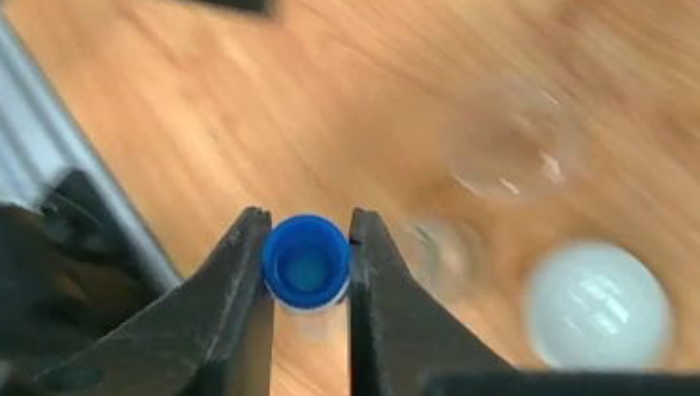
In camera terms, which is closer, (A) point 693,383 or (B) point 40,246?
(A) point 693,383

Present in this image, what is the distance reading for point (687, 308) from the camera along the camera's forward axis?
1.302 feet

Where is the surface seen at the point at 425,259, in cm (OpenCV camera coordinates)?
(4.0, 3.2, 43.6)

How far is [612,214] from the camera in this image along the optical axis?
41.4cm

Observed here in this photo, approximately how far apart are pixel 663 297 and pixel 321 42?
24.0cm

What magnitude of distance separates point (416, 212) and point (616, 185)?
0.354 feet

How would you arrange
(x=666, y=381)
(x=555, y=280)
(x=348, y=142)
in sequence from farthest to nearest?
(x=348, y=142) → (x=555, y=280) → (x=666, y=381)

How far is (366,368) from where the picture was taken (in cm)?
8.3

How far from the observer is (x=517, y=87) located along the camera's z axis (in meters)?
0.439

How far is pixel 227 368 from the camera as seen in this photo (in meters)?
0.079

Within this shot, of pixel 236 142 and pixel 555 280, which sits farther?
pixel 236 142

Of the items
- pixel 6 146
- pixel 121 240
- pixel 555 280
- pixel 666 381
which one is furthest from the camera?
pixel 6 146

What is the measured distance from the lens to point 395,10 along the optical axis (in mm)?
472

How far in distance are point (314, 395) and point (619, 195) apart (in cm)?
20.1

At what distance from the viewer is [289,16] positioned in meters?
0.500

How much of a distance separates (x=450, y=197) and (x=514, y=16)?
10.6 cm

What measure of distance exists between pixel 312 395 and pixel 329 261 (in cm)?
36.5

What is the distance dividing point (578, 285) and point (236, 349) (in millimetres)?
339

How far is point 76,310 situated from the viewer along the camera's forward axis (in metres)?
0.412

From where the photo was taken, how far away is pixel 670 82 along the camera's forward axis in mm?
408

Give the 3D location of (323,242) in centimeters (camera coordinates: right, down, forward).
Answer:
(-0.4, 0.6, 12.1)

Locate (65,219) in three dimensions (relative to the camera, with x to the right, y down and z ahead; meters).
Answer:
(-0.185, 0.013, 0.529)
